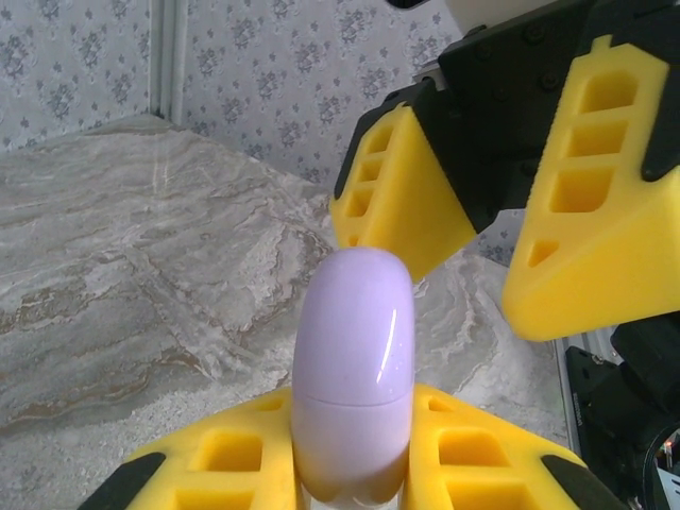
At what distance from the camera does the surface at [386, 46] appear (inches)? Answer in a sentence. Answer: The range from the camera to the surface at [386, 46] is 24 in.
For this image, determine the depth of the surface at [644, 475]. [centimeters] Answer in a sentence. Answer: The surface at [644, 475] has a depth from the camera of 38 cm.
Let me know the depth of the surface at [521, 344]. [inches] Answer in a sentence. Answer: The surface at [521, 344] appears at a camera distance of 20 in.
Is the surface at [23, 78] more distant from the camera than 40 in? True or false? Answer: False.
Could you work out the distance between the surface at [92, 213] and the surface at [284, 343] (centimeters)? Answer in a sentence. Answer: In the real scene, the surface at [92, 213] and the surface at [284, 343] are separated by 27 cm, point to point.
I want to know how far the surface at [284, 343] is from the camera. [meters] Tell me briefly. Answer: The depth of the surface at [284, 343] is 0.40 m.
